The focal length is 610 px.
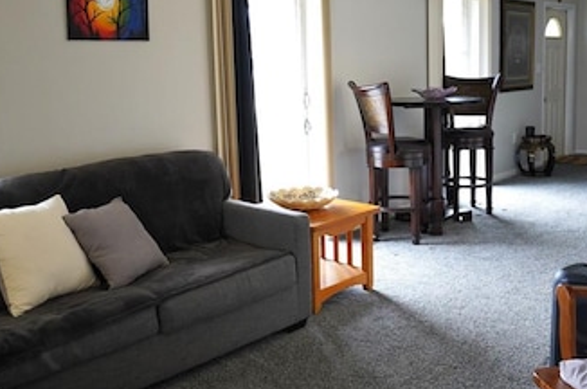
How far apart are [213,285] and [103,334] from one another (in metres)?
0.53

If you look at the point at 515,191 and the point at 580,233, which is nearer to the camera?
the point at 580,233

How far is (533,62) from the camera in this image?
724cm

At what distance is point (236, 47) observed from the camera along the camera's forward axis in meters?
3.80

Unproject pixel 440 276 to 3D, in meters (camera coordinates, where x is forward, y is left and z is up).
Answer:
(3.87, -0.91, -0.50)

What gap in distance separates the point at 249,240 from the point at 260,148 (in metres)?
1.18

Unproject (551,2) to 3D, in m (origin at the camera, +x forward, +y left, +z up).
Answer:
(7.46, -3.17, 2.36)

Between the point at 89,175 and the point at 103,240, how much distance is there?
465mm

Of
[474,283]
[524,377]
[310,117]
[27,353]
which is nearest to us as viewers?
[27,353]

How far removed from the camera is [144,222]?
3.09m

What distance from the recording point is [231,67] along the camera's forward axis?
12.4ft

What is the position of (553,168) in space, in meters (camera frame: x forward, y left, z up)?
(7.22, -3.02, 0.32)

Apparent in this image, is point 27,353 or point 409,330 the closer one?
point 27,353

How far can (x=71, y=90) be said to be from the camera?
3.14 m

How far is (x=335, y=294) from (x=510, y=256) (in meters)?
1.39

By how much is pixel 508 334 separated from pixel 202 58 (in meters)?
2.29

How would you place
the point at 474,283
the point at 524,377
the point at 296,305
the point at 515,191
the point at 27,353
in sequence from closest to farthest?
the point at 27,353, the point at 524,377, the point at 296,305, the point at 474,283, the point at 515,191

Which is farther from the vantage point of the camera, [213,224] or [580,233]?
[580,233]

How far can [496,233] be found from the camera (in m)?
4.79

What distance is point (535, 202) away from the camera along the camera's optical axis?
5.73 metres

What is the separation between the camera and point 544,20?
7401 millimetres

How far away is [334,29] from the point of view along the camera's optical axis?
4563 millimetres

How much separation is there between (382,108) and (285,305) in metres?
1.85
